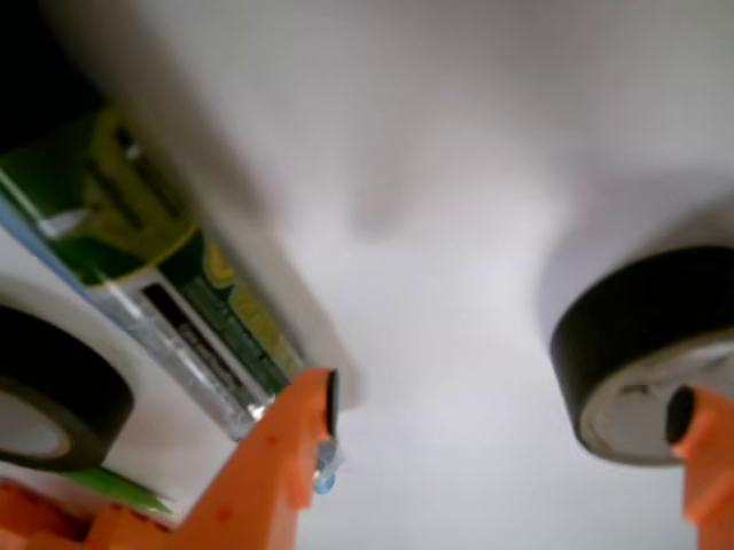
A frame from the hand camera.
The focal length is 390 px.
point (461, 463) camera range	13.6 centimetres
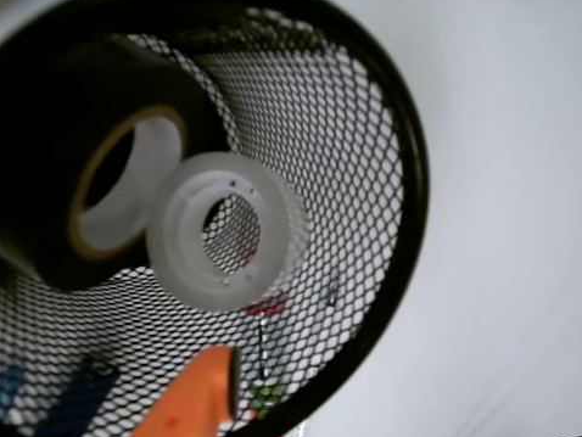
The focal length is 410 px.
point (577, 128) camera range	30.2 centimetres
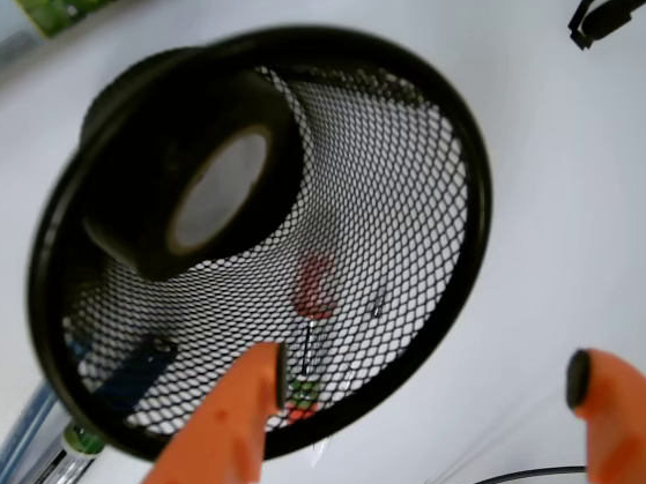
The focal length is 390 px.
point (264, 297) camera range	19.4 centimetres
